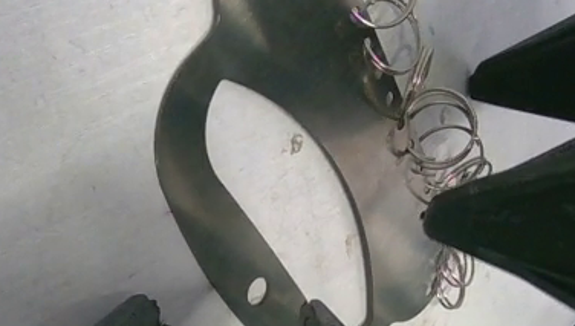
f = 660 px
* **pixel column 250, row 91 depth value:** 164 mm.
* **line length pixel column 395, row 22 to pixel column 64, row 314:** 129 mm.
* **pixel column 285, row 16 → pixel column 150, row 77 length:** 44 mm.
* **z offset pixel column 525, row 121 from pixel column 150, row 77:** 147 mm.
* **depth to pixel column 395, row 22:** 205 mm.
